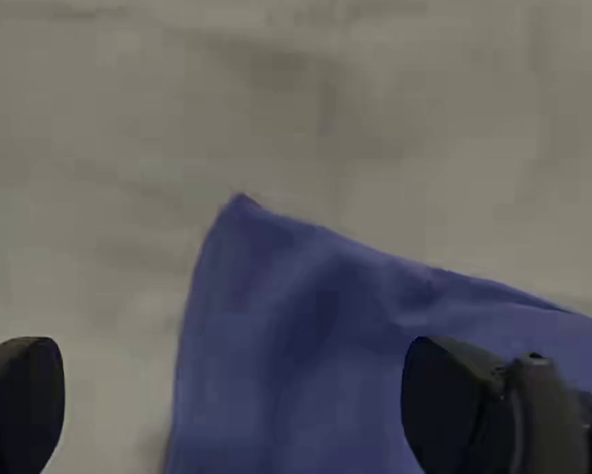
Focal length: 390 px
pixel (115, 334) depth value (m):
0.142
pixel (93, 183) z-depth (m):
0.147
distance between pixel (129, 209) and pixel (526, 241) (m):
0.184
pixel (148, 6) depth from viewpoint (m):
0.172
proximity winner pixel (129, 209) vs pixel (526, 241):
pixel (129, 209)
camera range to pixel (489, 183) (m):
0.179
